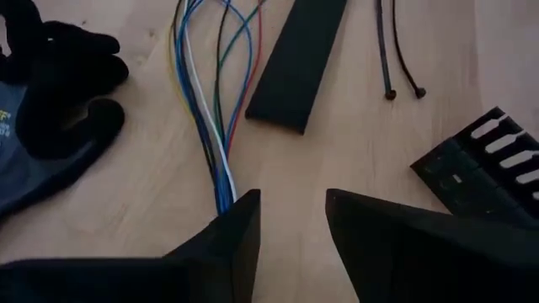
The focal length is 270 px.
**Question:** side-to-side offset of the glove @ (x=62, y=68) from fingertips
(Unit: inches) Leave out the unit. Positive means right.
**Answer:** -6.2

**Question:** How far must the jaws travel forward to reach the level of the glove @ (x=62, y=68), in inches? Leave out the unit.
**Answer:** 4.0

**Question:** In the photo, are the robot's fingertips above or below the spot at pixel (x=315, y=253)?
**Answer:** above

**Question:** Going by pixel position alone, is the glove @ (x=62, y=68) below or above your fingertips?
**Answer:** above

